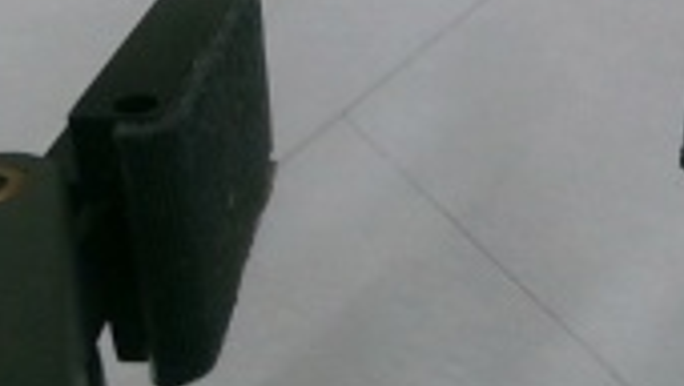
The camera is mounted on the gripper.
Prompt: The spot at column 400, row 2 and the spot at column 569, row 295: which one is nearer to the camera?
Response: The spot at column 569, row 295

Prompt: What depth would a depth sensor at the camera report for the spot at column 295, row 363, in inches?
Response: 5.9 in

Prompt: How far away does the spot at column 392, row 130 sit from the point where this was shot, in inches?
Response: 6.6 in

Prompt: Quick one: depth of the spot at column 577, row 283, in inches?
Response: 6.0 in

